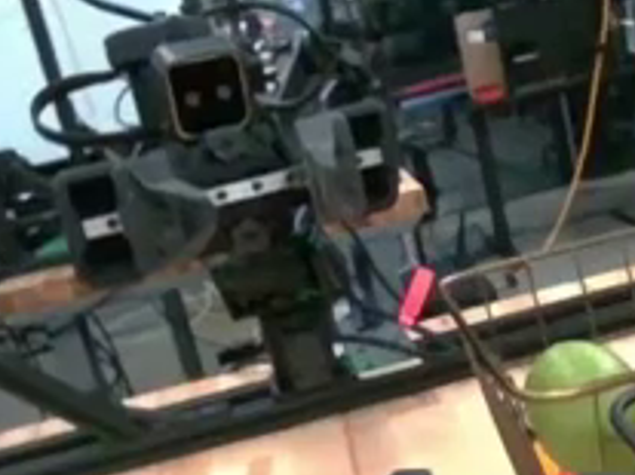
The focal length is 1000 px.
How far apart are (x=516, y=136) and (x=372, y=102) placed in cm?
400.1

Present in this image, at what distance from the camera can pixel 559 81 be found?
425.8 centimetres

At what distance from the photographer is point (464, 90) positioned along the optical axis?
14.381 feet

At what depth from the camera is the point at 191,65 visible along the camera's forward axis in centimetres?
57.5

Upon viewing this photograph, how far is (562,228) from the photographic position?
14.100ft

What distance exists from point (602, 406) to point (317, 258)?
365 mm

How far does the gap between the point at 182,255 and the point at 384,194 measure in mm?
123

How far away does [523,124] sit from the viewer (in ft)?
14.646

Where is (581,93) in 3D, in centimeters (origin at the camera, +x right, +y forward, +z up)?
(117.1, 441.2, 63.2)

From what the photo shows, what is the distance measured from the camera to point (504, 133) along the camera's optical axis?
447.1 centimetres

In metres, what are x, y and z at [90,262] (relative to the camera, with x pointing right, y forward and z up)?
(-0.118, 0.550, -0.014)

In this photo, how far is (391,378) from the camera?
0.742 metres

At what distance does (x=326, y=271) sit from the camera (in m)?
0.724

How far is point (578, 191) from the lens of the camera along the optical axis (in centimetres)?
451.0

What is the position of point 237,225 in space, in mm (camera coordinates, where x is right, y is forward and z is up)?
(-44, 590, 6)
